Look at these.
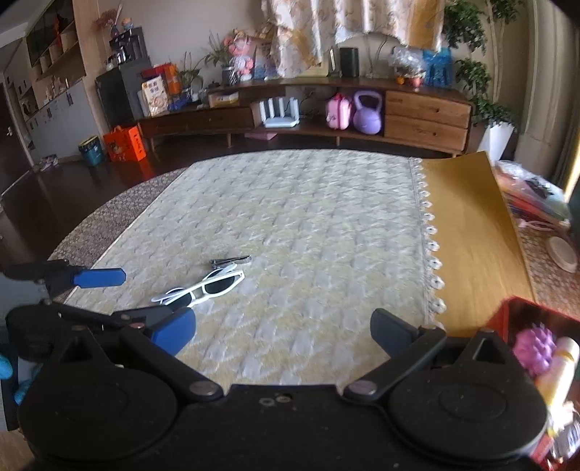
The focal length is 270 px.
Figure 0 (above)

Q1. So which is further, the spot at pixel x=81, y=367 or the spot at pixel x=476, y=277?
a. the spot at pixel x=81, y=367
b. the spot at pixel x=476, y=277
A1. b

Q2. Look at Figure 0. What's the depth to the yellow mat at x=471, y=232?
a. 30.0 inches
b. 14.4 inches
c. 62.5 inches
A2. b

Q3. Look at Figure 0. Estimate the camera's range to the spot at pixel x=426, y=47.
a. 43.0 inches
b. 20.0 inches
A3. a

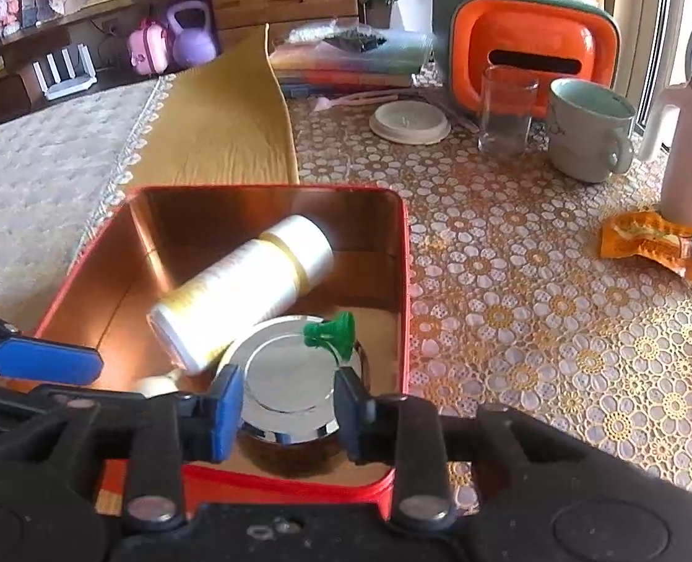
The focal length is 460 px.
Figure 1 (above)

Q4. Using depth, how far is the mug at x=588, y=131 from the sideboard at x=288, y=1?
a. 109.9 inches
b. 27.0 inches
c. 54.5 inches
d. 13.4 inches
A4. c

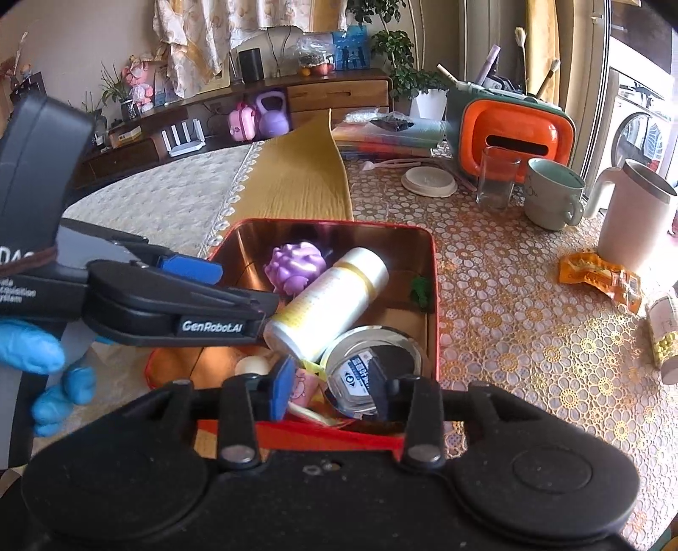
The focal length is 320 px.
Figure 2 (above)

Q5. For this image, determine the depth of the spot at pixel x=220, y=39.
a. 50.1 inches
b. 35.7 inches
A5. a

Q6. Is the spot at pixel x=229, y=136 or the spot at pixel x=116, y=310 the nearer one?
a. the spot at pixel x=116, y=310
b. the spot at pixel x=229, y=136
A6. a

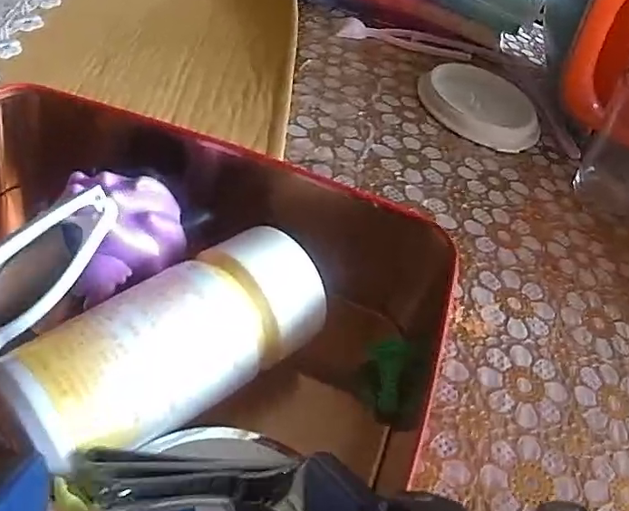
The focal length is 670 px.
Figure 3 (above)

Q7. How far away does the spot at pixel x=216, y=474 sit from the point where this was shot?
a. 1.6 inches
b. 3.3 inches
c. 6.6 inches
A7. c

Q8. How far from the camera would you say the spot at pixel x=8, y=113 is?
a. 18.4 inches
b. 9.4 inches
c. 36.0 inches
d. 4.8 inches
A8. b

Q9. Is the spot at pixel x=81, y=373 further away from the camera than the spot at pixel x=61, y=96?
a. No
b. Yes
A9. a

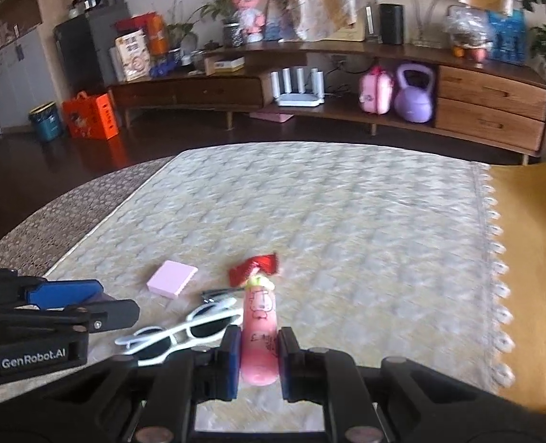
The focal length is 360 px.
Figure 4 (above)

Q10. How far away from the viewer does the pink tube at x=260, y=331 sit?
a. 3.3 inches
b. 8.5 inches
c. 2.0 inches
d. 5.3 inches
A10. d

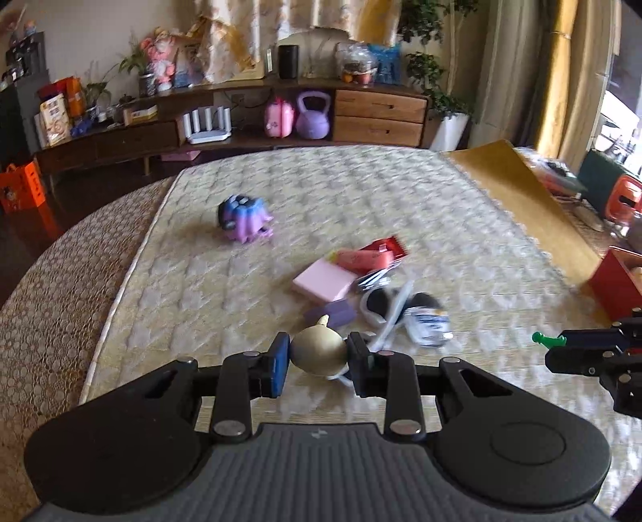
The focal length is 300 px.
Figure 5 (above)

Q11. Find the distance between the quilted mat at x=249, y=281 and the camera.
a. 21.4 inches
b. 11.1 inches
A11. b

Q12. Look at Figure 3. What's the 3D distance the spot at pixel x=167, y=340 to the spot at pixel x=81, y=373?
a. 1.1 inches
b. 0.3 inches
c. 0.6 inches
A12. a

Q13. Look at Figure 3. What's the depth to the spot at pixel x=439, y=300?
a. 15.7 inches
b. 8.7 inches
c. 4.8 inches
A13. b

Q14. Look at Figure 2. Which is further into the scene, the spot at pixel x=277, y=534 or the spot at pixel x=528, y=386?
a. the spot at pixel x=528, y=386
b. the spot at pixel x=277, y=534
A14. a

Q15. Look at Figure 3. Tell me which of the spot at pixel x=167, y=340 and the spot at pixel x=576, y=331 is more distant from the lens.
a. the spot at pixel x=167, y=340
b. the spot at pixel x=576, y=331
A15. b

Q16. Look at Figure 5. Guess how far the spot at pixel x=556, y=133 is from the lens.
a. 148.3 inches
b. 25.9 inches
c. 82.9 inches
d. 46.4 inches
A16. d

